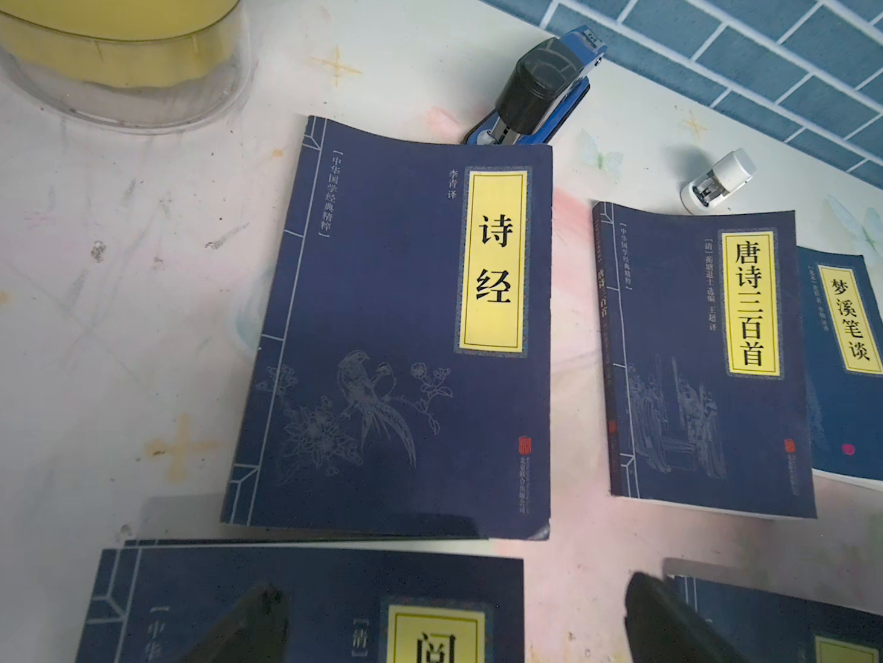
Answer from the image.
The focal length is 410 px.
Question: Starting at the middle of the photo, does the path to the yellow cup at (95, 43) head away from or towards the left border?
Answer: towards

Question: If the stapler at (543, 85) and the yellow cup at (95, 43) swapped places, which one would move leftward in the picture, the yellow cup at (95, 43) or the stapler at (543, 85)?
Answer: the stapler

